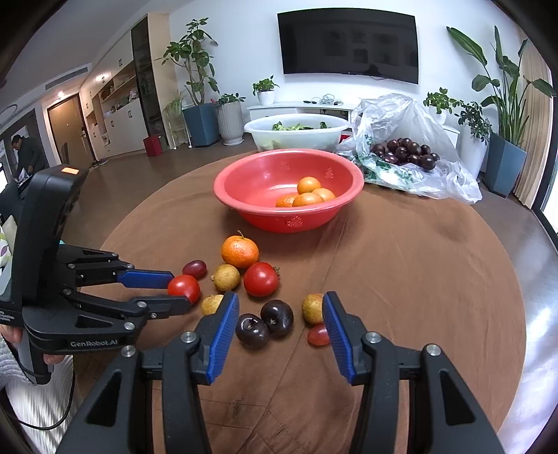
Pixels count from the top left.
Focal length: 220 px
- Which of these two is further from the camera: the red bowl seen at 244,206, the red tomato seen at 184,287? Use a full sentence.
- Of the two, the red bowl seen at 244,206 and the red tomato seen at 184,287, the farther is the red bowl.
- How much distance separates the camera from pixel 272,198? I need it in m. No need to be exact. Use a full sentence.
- The z-distance from the camera to pixel 272,198 is 0.33 m.
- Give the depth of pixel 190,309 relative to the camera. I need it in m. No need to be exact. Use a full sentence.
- The camera sees pixel 190,309 at a depth of 0.19 m.
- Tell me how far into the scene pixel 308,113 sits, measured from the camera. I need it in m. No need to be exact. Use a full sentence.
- Pixel 308,113 is at a depth of 1.90 m.
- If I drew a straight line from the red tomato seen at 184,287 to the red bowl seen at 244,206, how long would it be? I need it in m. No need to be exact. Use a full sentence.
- The red tomato seen at 184,287 and the red bowl seen at 244,206 are 0.10 m apart.
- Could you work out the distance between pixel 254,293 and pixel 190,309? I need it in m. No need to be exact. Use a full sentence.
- The distance from pixel 254,293 to pixel 190,309 is 0.07 m.
